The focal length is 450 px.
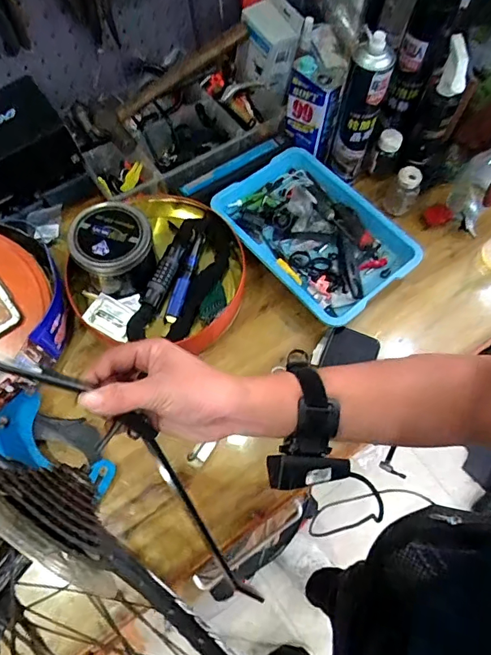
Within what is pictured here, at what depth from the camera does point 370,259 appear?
0.783m

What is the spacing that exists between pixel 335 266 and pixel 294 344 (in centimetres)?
15.5

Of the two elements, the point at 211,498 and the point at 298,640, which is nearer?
the point at 211,498

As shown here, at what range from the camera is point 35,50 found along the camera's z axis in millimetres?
724

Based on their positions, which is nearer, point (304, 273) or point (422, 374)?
point (422, 374)

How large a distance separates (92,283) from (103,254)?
8.0cm

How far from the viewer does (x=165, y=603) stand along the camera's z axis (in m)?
0.546

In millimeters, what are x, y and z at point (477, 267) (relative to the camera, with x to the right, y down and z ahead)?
(422, -108, 811)

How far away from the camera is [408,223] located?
0.854 meters

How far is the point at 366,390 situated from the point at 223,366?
13.57 inches

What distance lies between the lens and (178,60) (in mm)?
854

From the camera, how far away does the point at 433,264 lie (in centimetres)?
82.4

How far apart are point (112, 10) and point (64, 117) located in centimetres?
19.7

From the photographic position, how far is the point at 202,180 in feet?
2.673

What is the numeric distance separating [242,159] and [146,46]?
269mm

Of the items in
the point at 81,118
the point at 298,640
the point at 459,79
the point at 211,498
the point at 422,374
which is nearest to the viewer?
the point at 422,374

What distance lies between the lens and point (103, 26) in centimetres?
73.3

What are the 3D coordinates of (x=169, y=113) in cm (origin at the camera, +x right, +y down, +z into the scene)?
(-14.2, -39.8, 83.3)

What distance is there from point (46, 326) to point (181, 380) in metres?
0.395

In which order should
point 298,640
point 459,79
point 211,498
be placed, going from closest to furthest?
1. point 211,498
2. point 459,79
3. point 298,640

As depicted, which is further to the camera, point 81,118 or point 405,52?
point 81,118

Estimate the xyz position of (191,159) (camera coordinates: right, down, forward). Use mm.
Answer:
(-100, -313, 830)

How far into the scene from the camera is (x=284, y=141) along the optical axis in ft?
2.871
